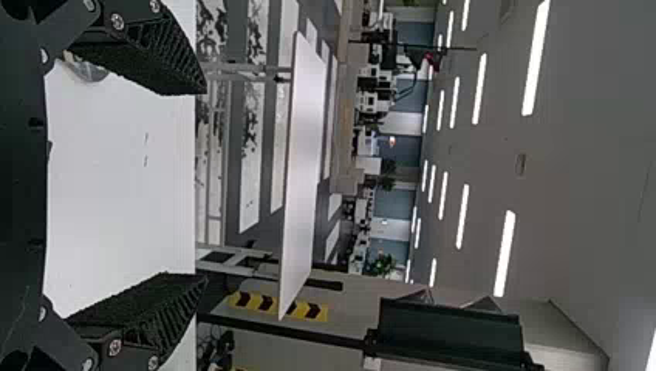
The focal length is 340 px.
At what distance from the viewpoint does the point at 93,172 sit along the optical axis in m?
0.445

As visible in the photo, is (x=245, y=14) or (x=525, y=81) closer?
(x=245, y=14)

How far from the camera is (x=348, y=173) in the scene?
7092 millimetres

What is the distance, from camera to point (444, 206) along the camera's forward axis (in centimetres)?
796.2

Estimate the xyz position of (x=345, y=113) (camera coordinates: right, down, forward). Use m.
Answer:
(0.360, -1.443, 6.873)

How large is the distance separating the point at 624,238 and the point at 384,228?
33.780ft

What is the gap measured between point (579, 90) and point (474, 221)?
3.059m

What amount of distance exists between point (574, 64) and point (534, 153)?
98.3 centimetres

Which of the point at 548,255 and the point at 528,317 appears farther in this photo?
the point at 548,255

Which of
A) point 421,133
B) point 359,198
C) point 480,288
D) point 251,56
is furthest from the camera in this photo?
point 421,133

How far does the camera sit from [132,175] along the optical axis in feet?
1.684

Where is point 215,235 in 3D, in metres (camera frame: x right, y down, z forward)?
(-0.740, 0.342, 2.208)

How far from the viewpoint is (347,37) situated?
625.6 centimetres

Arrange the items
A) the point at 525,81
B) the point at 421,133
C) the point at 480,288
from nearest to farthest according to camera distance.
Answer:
1. the point at 525,81
2. the point at 480,288
3. the point at 421,133

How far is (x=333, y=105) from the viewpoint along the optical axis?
6431mm

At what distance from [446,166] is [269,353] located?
6.791 meters

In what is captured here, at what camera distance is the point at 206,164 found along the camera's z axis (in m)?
2.109

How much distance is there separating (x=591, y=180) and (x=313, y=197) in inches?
90.41

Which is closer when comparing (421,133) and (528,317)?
(528,317)

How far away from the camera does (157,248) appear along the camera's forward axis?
1.932ft

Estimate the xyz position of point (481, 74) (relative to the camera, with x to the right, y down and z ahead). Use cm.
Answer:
(271.8, -193.3, 590.1)

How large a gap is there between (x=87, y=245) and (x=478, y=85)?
6.609 metres

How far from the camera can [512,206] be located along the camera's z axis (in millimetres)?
4093
